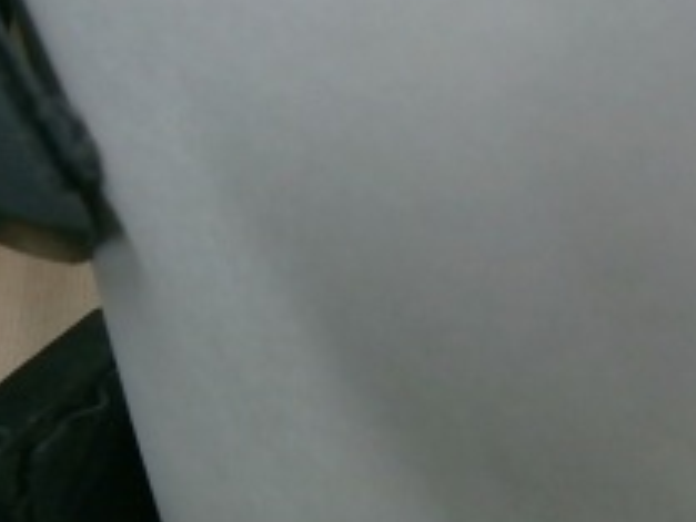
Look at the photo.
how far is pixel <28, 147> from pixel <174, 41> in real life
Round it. 2 cm
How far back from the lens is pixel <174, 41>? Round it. 5 cm
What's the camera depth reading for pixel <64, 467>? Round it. 7 cm
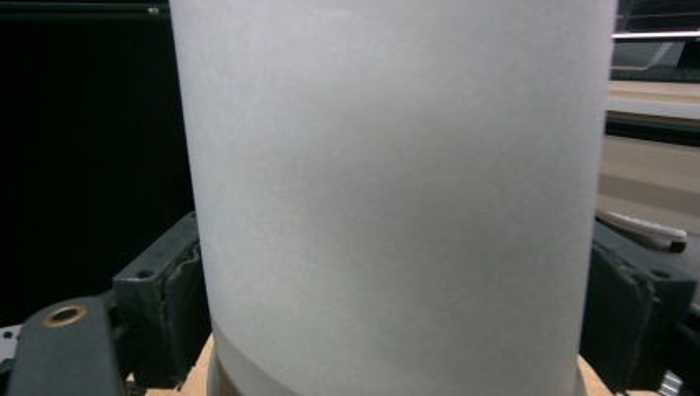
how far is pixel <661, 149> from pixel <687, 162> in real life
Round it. 7 cm
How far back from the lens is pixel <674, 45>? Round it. 145 cm
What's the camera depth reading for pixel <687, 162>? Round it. 107 cm
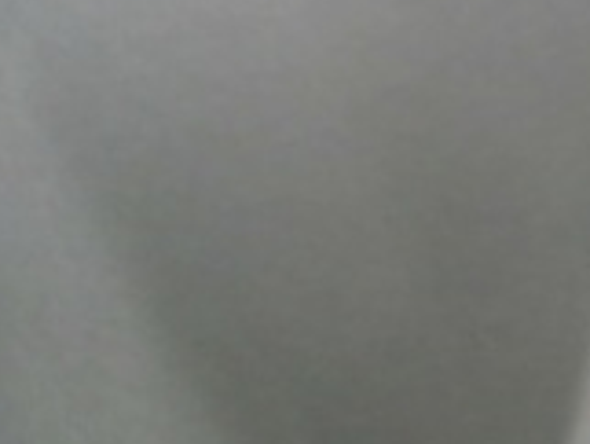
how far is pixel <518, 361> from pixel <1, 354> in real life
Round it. 4 cm
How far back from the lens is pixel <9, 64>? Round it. 5 cm
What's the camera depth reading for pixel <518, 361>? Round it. 5 cm
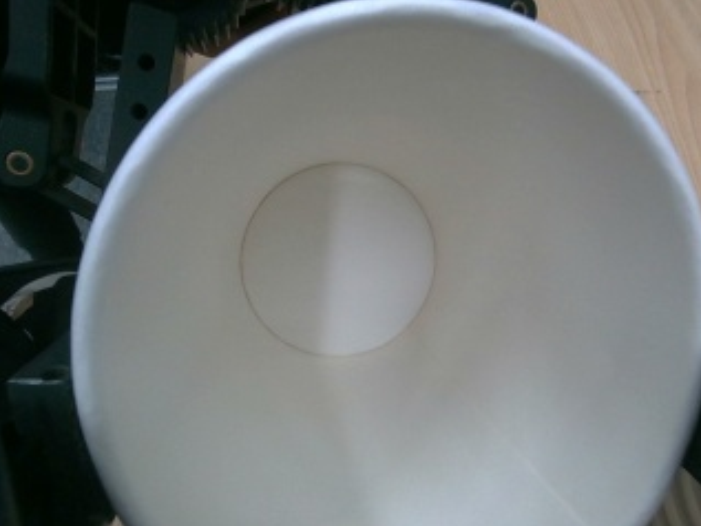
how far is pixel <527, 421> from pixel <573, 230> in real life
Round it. 4 cm
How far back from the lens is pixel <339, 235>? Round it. 12 cm
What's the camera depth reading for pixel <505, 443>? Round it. 9 cm
